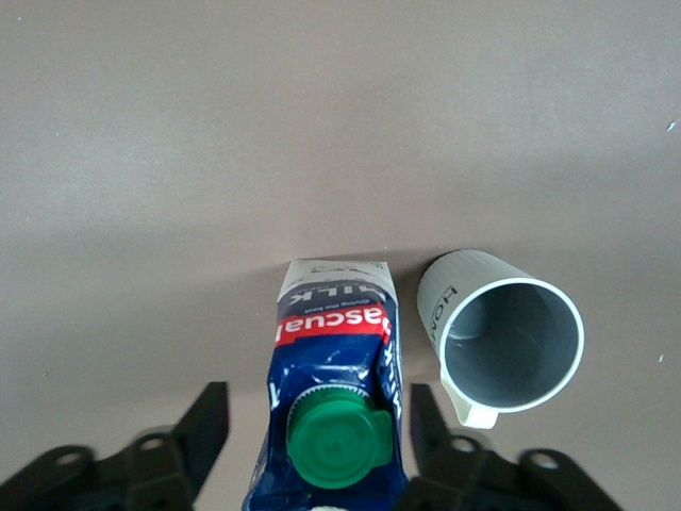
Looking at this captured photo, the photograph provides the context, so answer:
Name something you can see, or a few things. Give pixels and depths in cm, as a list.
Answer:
- milk (335, 383): 14.0 cm

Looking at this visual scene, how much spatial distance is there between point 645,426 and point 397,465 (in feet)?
1.086

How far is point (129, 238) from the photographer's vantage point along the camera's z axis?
31.9 centimetres

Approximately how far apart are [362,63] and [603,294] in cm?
25.9

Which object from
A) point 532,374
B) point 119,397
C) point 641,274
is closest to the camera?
point 532,374

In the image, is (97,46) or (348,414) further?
(97,46)

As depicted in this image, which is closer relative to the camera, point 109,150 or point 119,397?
point 109,150

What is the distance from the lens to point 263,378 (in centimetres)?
34.4

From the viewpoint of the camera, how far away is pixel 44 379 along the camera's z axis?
0.345 metres

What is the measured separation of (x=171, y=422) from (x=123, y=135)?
0.779 feet

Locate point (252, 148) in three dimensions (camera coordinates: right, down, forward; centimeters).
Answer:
(-6.7, -8.2, 30.4)

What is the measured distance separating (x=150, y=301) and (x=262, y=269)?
0.095 meters

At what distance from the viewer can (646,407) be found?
0.350 metres

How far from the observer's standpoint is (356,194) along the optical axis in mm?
311

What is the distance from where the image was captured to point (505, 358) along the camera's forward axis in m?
0.289

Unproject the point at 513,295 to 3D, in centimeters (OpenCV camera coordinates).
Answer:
(12.7, 2.6, 30.7)

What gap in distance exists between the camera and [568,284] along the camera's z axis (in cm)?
32.6

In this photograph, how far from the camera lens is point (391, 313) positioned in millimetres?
177
